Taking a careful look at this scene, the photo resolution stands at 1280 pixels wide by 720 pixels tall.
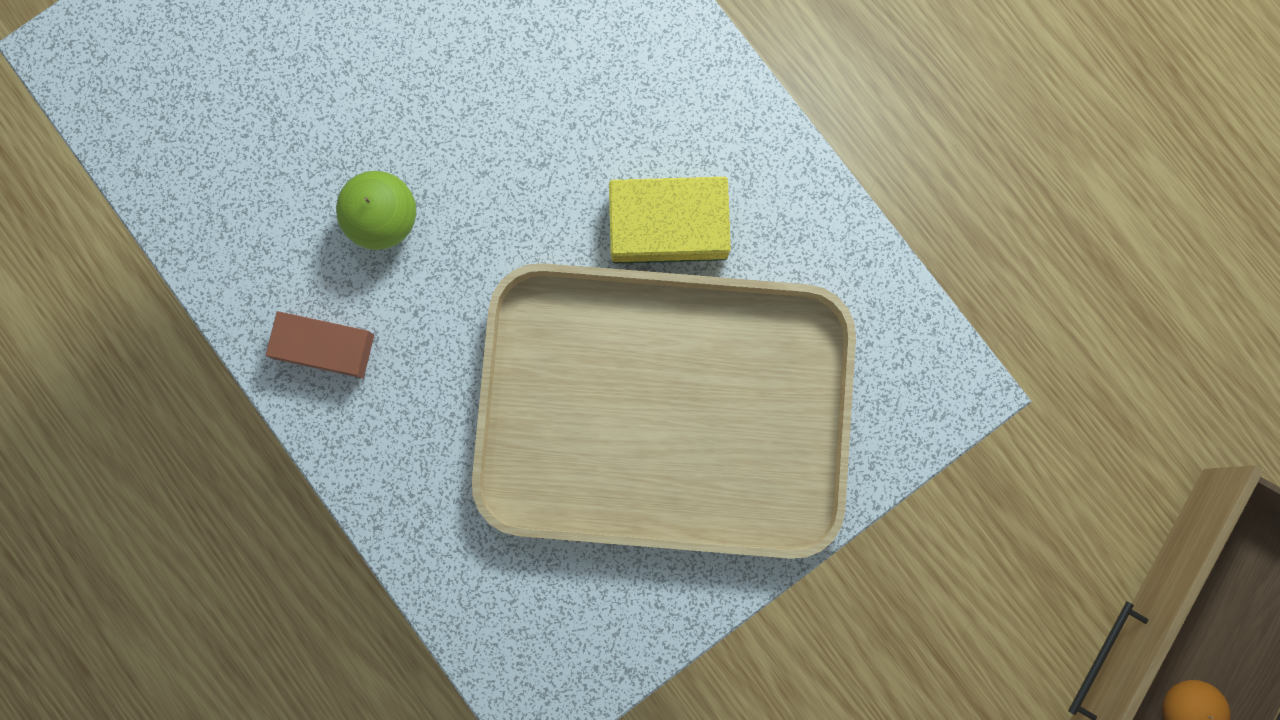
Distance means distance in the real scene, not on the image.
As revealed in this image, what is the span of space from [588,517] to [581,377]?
0.117m

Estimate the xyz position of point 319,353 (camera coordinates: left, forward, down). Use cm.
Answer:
(26.3, 103.2, -0.5)

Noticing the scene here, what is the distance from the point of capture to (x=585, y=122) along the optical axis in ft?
3.547

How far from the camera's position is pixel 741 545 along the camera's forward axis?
1036 millimetres

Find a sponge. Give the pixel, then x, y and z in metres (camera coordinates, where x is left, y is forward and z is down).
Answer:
[669,220], at (-0.024, 1.034, -0.115)

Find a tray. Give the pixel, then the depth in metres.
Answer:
(665, 411), 1.049 metres

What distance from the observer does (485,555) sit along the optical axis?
1038 mm

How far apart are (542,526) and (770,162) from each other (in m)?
0.364

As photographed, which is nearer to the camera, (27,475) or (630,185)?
(630,185)

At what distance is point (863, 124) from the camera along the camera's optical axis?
6.016 feet

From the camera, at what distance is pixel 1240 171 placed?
1.824 meters

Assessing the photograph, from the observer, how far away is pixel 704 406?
1.049 m

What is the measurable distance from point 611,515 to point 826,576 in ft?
2.601

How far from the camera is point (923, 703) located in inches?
68.40

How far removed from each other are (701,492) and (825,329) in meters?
0.172

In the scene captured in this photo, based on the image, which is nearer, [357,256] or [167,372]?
[357,256]

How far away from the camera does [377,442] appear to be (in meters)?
1.049

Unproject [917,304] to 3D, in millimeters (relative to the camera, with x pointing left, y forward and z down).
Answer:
(-235, 1062, -47)
